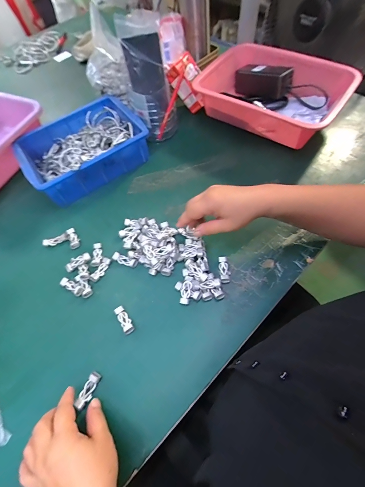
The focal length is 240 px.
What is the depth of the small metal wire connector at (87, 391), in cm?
32.9
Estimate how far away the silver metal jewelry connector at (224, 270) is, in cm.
39.7
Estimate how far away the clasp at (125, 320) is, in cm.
37.0
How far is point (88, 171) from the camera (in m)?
0.484
